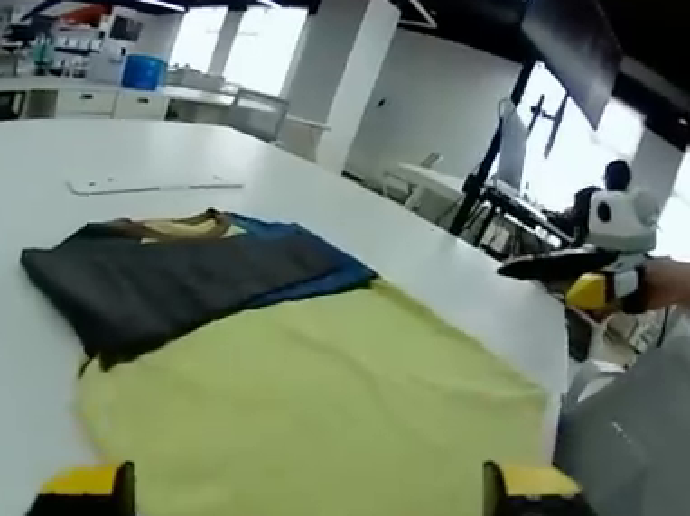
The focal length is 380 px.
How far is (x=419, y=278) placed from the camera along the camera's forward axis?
1.728 feet

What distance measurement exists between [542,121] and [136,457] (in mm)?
2294

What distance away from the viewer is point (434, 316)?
1.350 ft

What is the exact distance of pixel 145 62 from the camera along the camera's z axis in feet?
7.372

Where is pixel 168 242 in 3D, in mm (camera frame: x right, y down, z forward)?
(-171, -18, 345)

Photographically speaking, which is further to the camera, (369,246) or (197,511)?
(369,246)

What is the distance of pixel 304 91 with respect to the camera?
14.755 feet

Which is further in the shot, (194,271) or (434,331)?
(434,331)

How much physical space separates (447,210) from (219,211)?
89.68 inches

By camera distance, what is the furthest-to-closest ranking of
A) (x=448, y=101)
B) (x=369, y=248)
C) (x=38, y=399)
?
(x=448, y=101) → (x=369, y=248) → (x=38, y=399)

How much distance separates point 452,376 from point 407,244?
362mm

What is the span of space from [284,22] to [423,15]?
221.0 cm

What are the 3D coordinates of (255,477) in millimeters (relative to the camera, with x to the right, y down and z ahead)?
(-44, 111, 166)

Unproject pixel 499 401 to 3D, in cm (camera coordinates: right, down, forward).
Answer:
(14.7, 12.8, 31.6)

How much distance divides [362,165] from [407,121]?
915 mm

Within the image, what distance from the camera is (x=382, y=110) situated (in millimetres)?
5166

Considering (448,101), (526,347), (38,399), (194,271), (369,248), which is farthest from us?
(448,101)

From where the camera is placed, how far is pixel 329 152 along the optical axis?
4693 millimetres

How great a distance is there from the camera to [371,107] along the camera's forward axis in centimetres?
521.9

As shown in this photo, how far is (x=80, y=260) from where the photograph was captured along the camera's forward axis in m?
0.260

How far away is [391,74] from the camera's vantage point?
198.32 inches

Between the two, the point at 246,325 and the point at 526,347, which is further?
the point at 526,347

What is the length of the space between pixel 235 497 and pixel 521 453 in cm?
22.9
